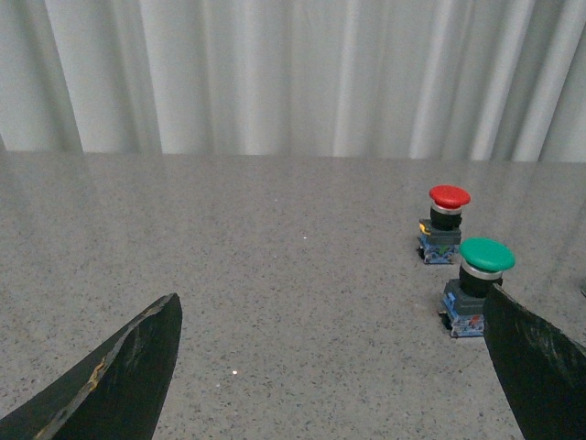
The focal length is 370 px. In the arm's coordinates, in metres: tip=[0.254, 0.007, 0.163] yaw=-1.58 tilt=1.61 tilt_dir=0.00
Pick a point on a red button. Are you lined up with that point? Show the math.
Red button: at (443, 223)
Spot straight below the gripper: below the picture
Gap right in the picture ≈ 0.142 m
Gap up in the picture ≈ 0.238 m
Picture right, in the arm's axes = (cos(yaw), sin(yaw)) = (cos(-1.58), sin(-1.58)) = (-0.009, -1.000)
Picture up, in the arm's axes = (-sin(yaw), cos(yaw)) = (1.000, -0.009)
Move = gap right * picture right + gap up * picture up = 0.142 * (-0.009, -1.000) + 0.238 * (1.000, -0.009) = (0.237, -0.144) m
Goal = tip + move = (0.254, 0.007) + (0.237, -0.144) = (0.491, -0.137) m
Distance to move = sqrt(0.237^2 + (-0.144)^2) = 0.277 m
Lined up (within 0.02 m)? 0.277 >= 0.02, so no
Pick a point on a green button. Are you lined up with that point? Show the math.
Green button: at (476, 283)
Spot straight below the gripper: below the picture
Gap right in the picture ≈ 0.130 m
Gap up in the picture ≈ 0.139 m
Picture right, in the arm's axes = (cos(yaw), sin(yaw)) = (cos(-1.58), sin(-1.58)) = (-0.009, -1.000)
Picture up, in the arm's axes = (-sin(yaw), cos(yaw)) = (1.000, -0.009)
Move = gap right * picture right + gap up * picture up = 0.130 * (-0.009, -1.000) + 0.139 * (1.000, -0.009) = (0.138, -0.131) m
Goal = tip + move = (0.254, 0.007) + (0.138, -0.131) = (0.392, -0.124) m
Distance to move = sqrt(0.138^2 + (-0.131)^2) = 0.190 m
Lined up (within 0.02 m)? 0.190 >= 0.02, so no
